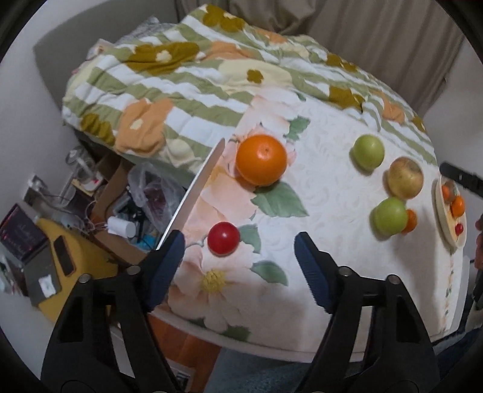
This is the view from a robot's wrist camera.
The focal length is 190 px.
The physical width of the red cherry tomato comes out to 0.032m.
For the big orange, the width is 0.057m.
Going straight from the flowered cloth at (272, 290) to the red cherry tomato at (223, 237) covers 0.078m.
